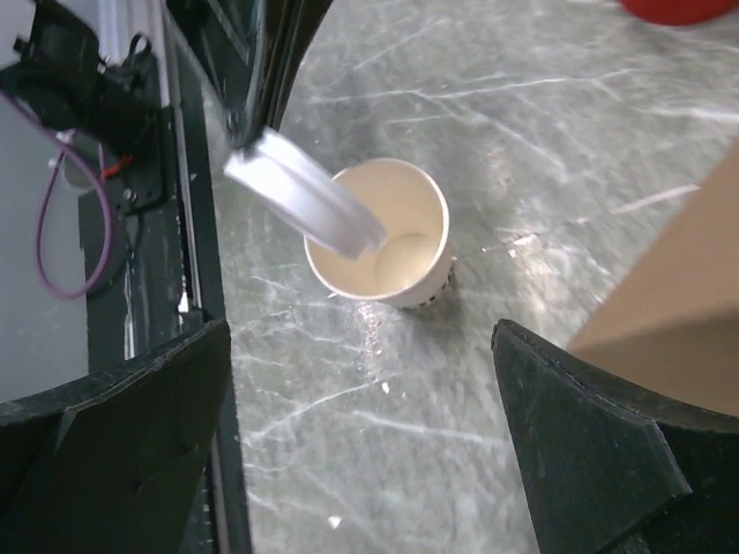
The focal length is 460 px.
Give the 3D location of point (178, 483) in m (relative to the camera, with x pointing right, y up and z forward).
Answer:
(-0.049, -0.051, 0.110)

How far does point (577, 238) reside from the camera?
13.24 inches

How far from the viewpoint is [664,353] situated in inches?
6.15

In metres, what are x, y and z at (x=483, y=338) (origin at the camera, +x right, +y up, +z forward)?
(0.079, -0.048, 0.340)

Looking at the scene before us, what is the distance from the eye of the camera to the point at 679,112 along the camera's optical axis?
1.099 ft

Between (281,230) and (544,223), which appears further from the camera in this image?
(281,230)

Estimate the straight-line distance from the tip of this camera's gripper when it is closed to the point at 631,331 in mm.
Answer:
99

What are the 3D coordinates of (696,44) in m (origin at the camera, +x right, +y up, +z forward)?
(0.244, 0.176, 0.343)

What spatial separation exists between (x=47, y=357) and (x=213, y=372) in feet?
1.45

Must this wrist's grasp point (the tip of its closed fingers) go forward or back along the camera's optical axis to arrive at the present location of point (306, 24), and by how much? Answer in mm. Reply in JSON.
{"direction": "forward", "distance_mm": 40}

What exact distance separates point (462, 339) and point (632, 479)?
27.7 centimetres

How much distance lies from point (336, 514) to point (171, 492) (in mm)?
269

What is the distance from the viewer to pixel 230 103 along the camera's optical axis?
18.9 cm

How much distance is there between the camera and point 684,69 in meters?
0.34

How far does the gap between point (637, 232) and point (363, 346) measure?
22.2cm

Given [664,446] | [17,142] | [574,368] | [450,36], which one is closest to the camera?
[664,446]

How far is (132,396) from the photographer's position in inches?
3.54

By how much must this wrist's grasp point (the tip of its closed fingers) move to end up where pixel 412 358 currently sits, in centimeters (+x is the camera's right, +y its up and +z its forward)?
(3.2, -4.6, 20.3)

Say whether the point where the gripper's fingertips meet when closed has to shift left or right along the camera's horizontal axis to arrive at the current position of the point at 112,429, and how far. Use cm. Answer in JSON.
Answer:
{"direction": "left", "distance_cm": 4.4}

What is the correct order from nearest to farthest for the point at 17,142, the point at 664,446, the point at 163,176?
the point at 664,446 < the point at 163,176 < the point at 17,142

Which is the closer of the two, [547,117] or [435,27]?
[547,117]

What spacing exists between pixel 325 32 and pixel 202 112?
0.508ft

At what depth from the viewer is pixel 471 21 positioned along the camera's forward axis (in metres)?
0.41

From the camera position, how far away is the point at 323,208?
0.18 meters

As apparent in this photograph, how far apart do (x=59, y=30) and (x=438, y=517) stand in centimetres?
49.3

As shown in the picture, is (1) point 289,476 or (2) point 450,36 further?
(2) point 450,36

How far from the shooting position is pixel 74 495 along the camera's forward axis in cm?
7.3
